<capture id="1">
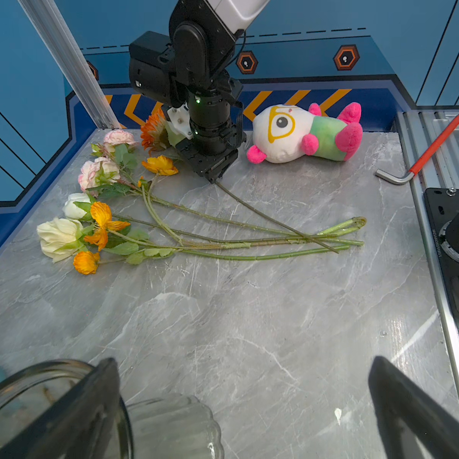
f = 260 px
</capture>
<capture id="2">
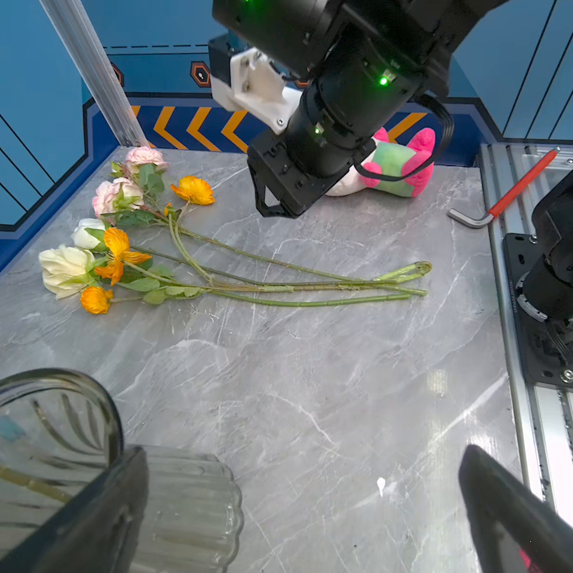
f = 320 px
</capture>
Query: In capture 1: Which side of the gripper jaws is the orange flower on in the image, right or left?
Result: left
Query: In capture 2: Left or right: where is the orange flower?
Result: left
